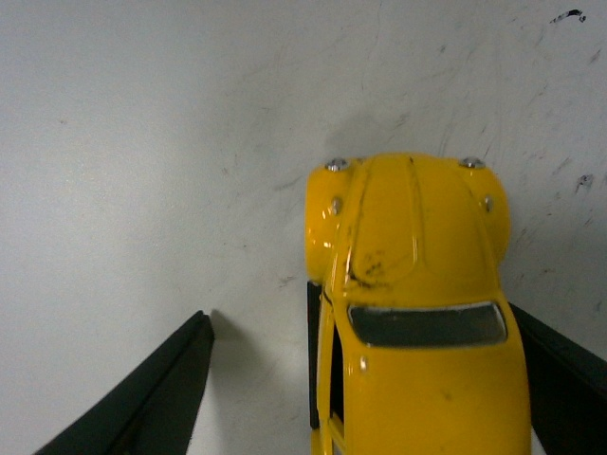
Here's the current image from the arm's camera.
Camera frame question: should the TCP go up or down to point at the toy located at 407,284? Use a full sentence.

To line up on the toy located at 407,284, the camera view shows the gripper should go up.

I need to line up with the toy located at 407,284. How far sideways in mm? Use a full sentence.

Measured sideways from the fingers, the position of the toy located at 407,284 is 12 millimetres to the right.

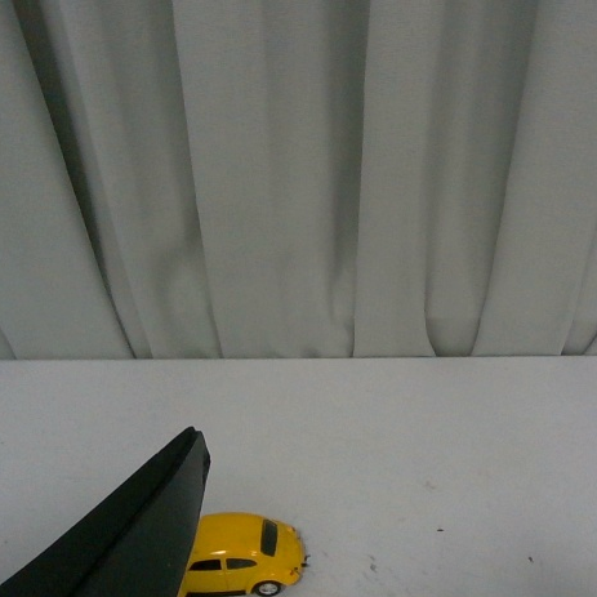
Camera frame question: should the TCP go up or down to point at the yellow beetle toy located at 244,557? Use a full sentence.

To line up on the yellow beetle toy located at 244,557, the camera view shows the gripper should go down.

I need to line up with the yellow beetle toy located at 244,557. How far sideways in mm? Use a full sentence.

Measured sideways from the fingers, the position of the yellow beetle toy located at 244,557 is 75 millimetres to the left.

